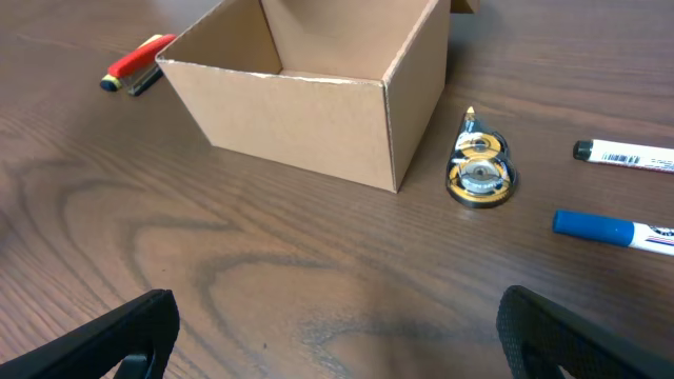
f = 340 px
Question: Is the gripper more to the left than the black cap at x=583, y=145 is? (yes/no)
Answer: Yes

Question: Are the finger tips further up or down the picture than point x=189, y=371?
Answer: In the picture, the finger tips appear further up.

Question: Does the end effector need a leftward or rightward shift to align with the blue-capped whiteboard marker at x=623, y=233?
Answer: Right, judging by the image.

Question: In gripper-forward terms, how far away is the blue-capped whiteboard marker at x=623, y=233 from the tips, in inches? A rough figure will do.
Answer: 4 in or so.

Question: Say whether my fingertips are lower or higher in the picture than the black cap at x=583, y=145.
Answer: In the picture, the fingertips appear lower than the black cap at x=583, y=145.

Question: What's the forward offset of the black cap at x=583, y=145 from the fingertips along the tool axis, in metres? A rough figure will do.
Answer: About 0.16 m, forward only.

